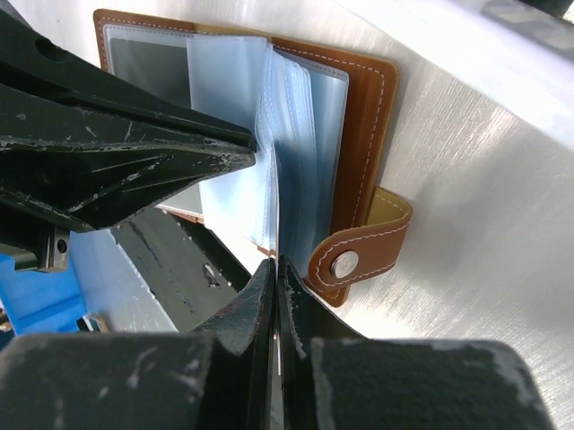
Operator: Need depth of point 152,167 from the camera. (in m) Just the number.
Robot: 0.141
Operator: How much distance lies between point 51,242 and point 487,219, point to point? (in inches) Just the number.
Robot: 6.4
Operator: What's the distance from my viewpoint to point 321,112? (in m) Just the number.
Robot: 0.127
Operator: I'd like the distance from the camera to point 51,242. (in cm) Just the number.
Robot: 14.5
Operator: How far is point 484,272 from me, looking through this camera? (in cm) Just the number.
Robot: 10.8
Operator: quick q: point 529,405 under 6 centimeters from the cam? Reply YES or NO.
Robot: YES
